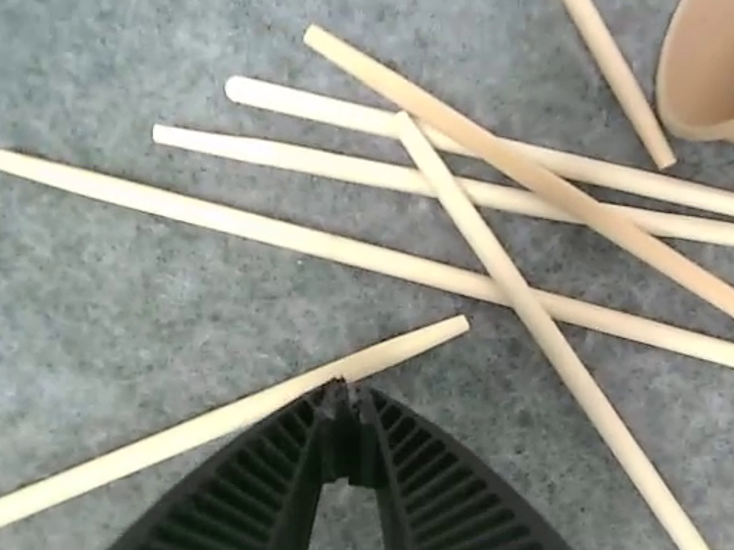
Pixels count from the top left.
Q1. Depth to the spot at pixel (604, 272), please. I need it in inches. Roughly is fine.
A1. 6

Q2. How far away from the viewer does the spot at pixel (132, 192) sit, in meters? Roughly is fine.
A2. 0.15

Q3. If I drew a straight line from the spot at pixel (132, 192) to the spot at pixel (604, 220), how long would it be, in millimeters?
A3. 111

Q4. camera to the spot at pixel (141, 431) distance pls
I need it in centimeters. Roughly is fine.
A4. 14

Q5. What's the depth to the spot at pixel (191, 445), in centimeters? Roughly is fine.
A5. 14

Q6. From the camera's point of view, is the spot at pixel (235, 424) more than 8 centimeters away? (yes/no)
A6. yes

